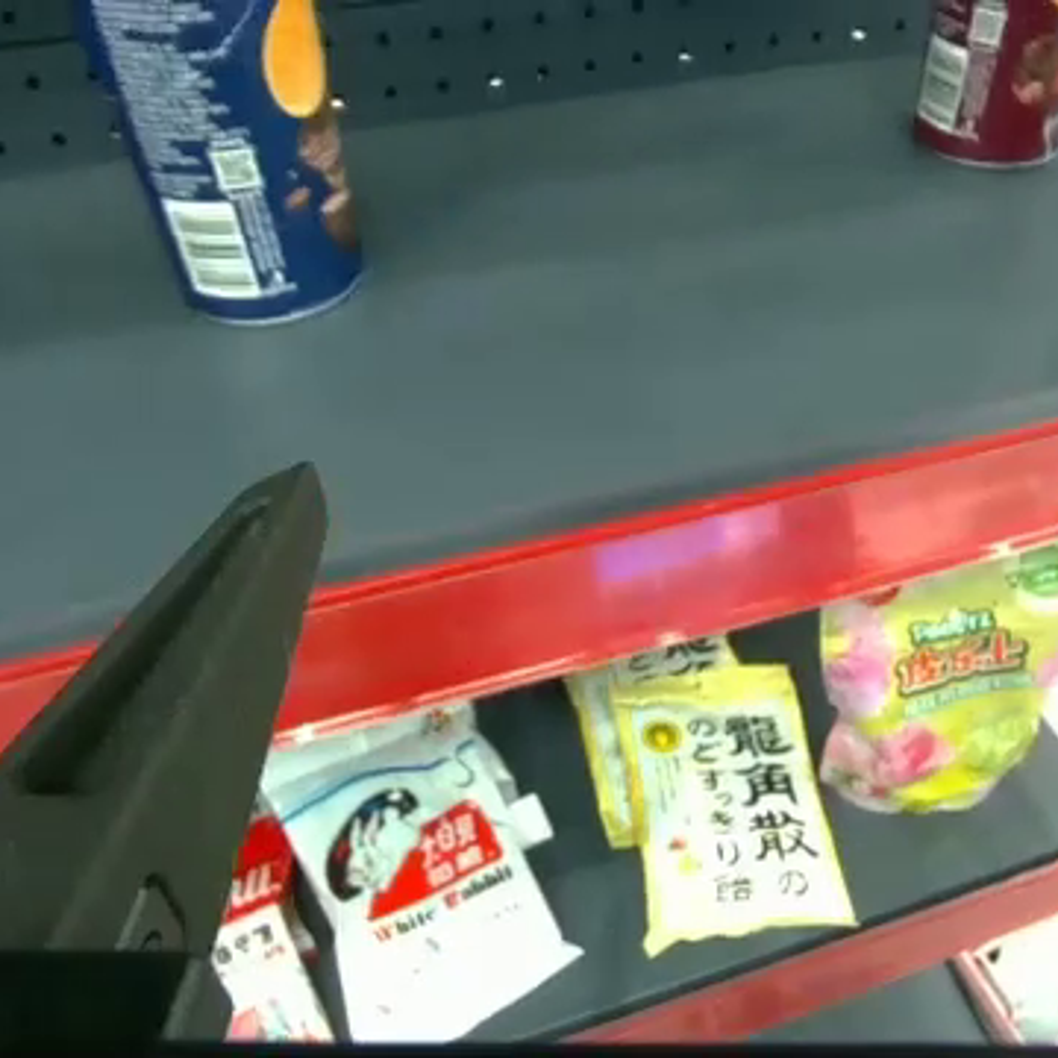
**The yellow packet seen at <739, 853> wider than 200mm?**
No

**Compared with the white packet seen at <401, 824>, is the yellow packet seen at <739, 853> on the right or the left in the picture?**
Right

